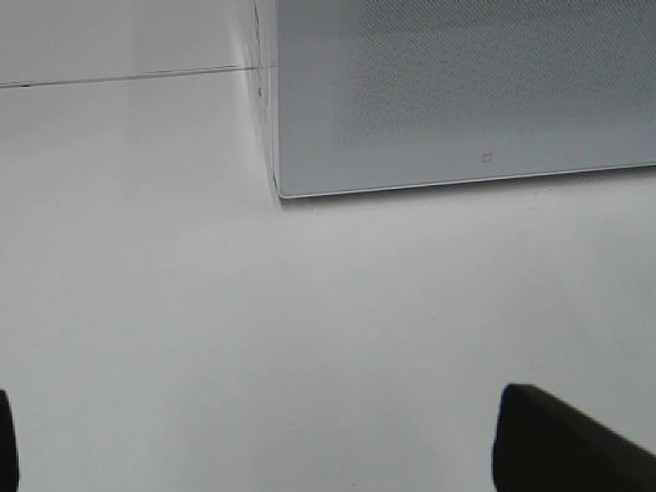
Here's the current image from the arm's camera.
Is the gripper to the left of the microwave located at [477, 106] in the image?
A) Yes
B) No
A
How far is the microwave beyond where the jaws currently end, along the gripper axis?
A) 1109 millimetres
B) 373 millimetres
C) 643 millimetres
D) 216 millimetres
B
